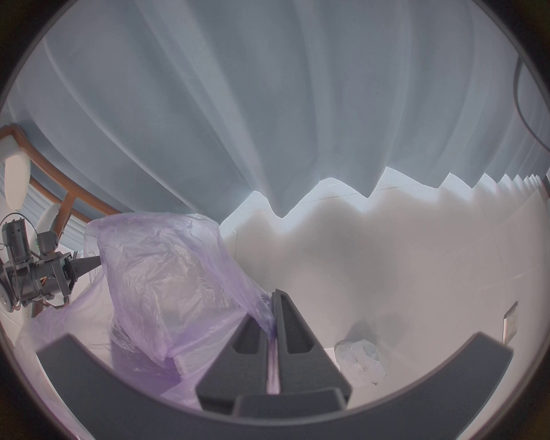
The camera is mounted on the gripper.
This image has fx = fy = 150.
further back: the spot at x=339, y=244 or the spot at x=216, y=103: the spot at x=339, y=244
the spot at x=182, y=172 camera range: 27cm
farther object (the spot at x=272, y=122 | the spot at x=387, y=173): the spot at x=387, y=173
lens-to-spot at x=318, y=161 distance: 33cm
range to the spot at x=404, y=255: 26cm
